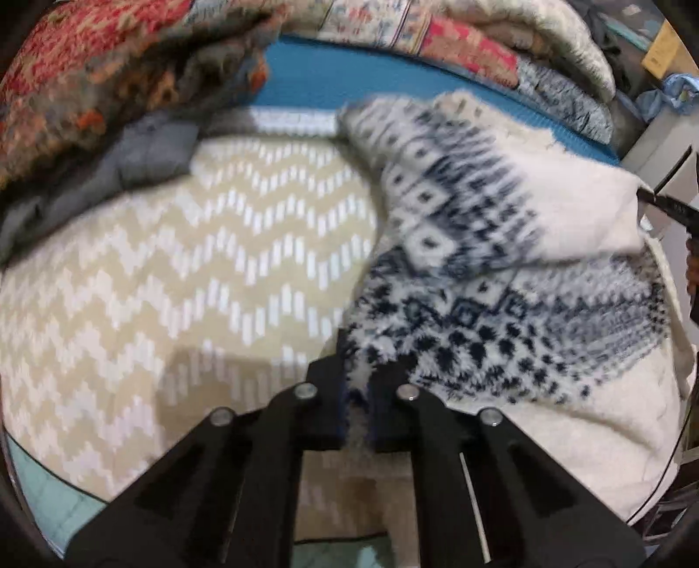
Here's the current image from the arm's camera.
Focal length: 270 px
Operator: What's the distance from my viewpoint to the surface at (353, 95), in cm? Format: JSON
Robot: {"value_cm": 25.0}
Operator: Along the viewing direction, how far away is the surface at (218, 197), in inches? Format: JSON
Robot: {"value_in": 6.0}
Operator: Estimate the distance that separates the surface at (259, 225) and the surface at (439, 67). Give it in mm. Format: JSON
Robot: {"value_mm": 431}
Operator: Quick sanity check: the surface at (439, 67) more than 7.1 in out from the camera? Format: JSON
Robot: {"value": true}
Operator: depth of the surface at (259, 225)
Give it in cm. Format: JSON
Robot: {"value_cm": 15.1}
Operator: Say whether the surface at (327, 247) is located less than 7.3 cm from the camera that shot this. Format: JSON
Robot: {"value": false}
